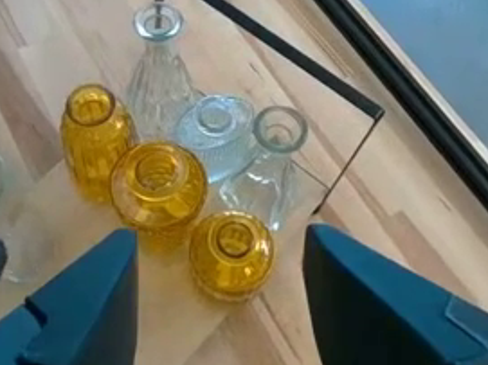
Should the operator aim the camera further left or right to push the amber vase near (159, 175) out of the frame sooner? Answer: Right.
After a quarter turn to the right, which edge would the amber vase near (159, 175) be closer to, the bottom or top? Answer: Top.
